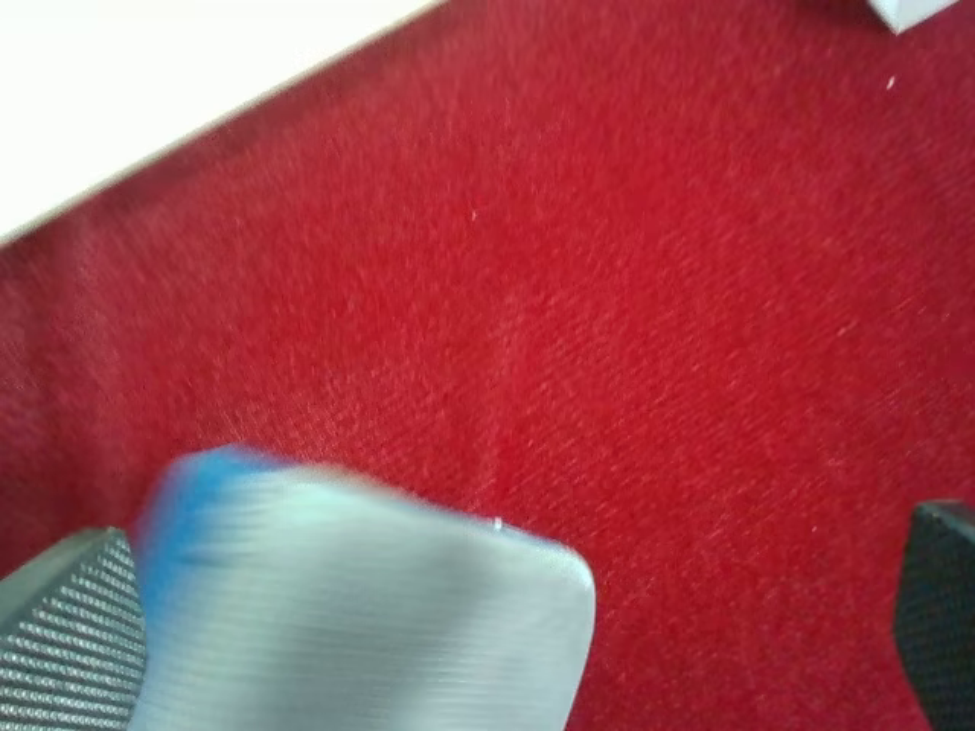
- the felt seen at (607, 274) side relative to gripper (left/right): right
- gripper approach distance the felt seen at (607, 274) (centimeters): 13
